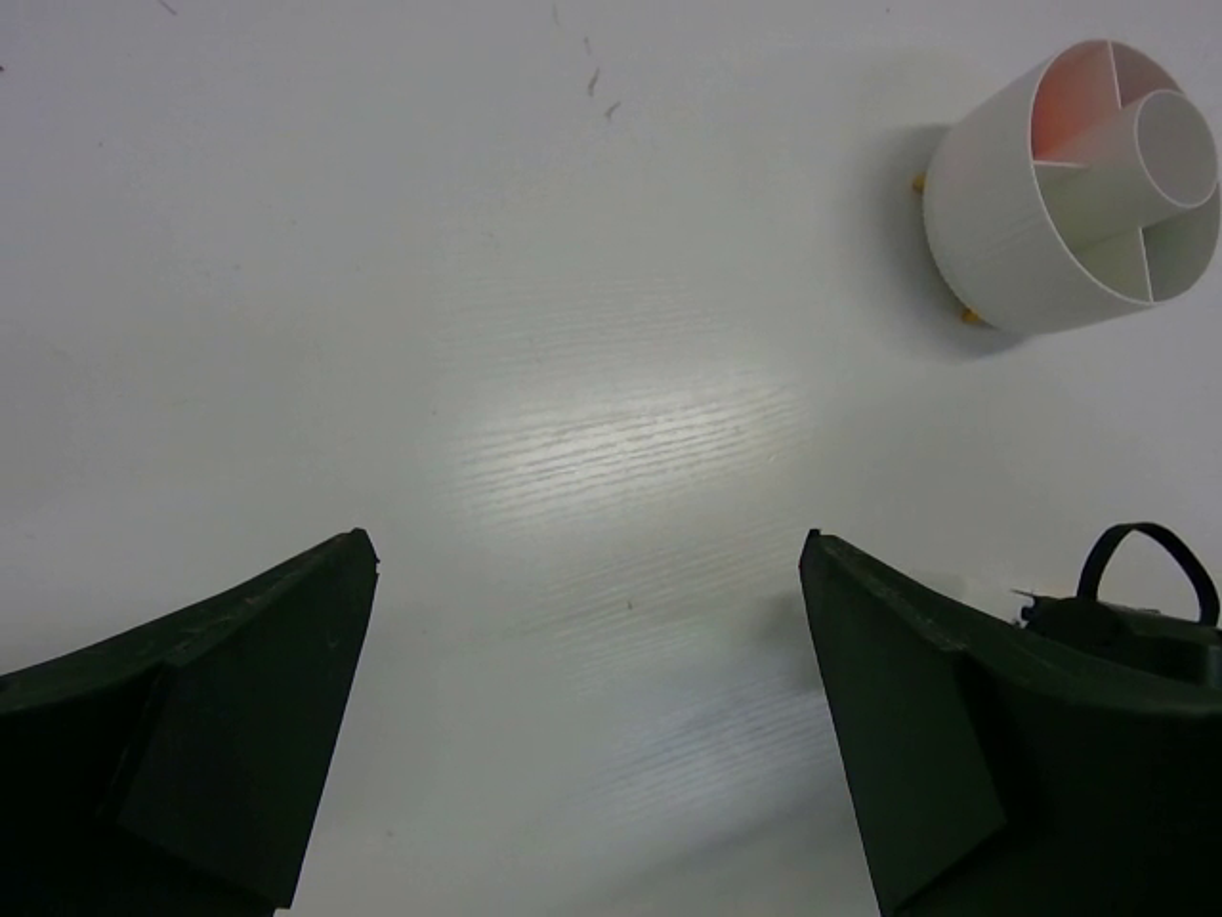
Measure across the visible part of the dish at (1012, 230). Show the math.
Actual span ≈ 13.9 cm
Opposite edges: (1015, 81), (1130, 312)
Span in pixels = √((1130 - 1015)² + (312 - 81)²) = 258 px
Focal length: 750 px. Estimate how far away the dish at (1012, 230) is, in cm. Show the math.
Depth = focal length × actual span / span in pixels = 750 × 13.9 / 258 = 40.4 cm
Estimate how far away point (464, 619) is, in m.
0.34
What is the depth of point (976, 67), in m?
0.49
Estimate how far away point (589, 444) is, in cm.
37.2
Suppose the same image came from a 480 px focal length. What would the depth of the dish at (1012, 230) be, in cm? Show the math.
Depth = focal length × actual span / span in pixels = 480 × 13.9 / 258 = 25.9 cm
